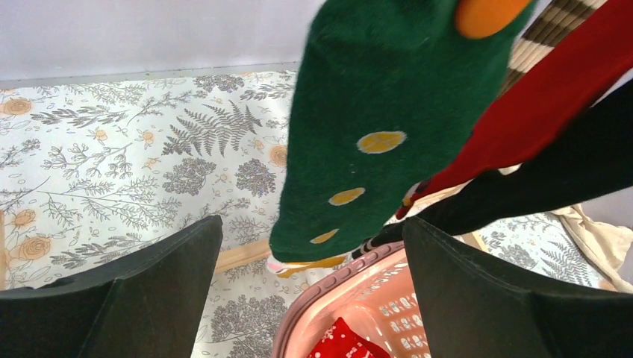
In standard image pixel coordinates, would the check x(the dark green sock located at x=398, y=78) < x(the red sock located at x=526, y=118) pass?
yes
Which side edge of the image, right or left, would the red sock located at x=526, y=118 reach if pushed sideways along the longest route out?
left
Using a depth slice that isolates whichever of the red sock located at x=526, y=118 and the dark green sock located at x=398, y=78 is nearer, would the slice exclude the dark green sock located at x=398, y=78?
no
